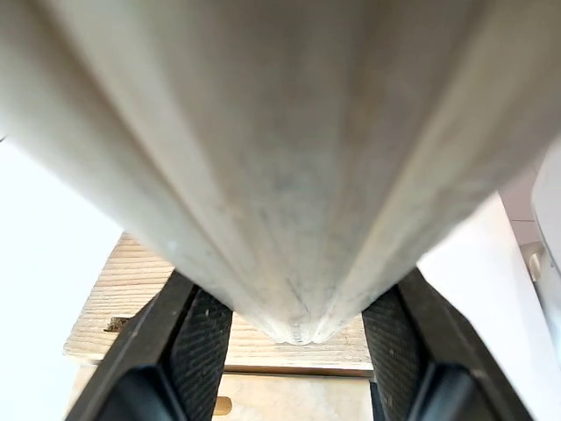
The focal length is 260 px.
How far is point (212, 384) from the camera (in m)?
0.074
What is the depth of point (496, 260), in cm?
23.2
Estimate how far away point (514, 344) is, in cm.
19.3
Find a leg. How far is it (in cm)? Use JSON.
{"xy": [289, 149], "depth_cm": 3.9}
